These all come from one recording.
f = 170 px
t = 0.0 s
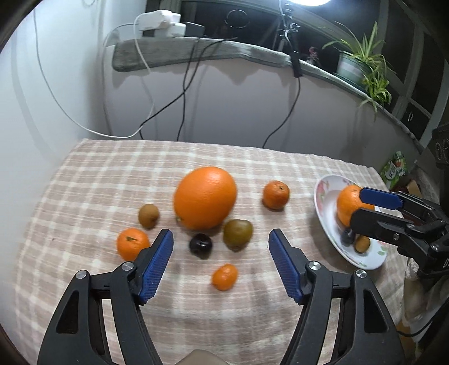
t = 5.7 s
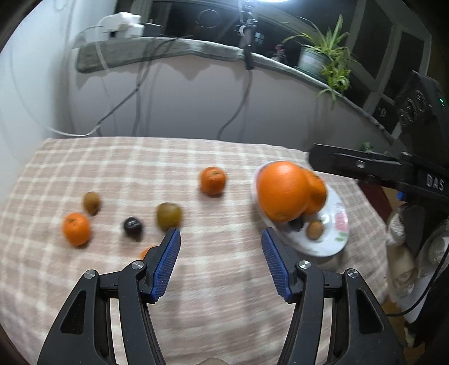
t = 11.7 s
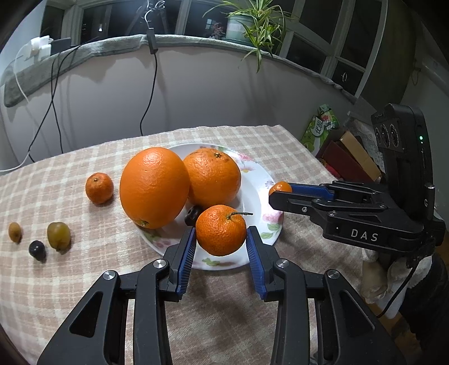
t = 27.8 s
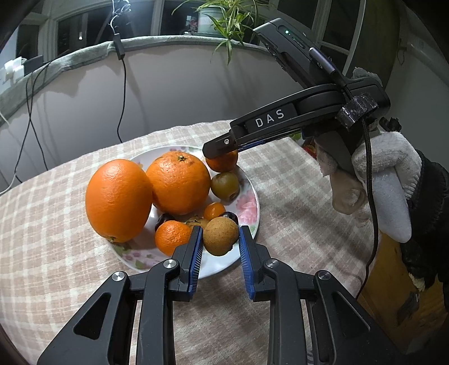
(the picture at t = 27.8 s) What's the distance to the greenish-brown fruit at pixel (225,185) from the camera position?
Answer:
The camera is 0.186 m from the greenish-brown fruit at pixel (225,185).
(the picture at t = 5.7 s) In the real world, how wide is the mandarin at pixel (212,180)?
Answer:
Around 0.036 m across.
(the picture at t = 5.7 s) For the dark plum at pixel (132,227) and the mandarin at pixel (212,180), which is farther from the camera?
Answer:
I'd go with the mandarin.
